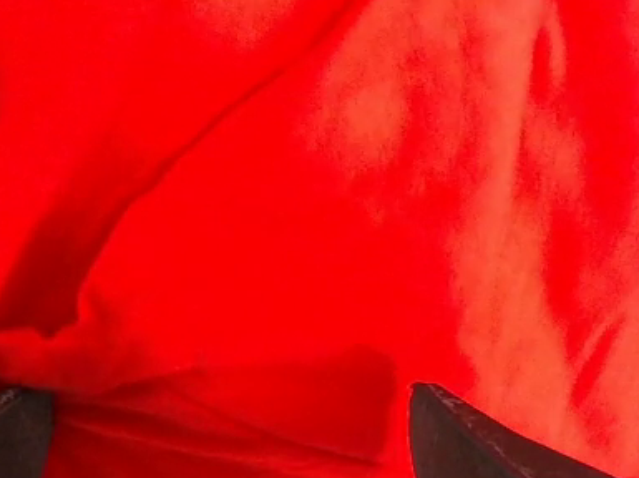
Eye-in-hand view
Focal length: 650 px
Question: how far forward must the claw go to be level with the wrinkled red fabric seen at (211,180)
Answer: about 0.8in

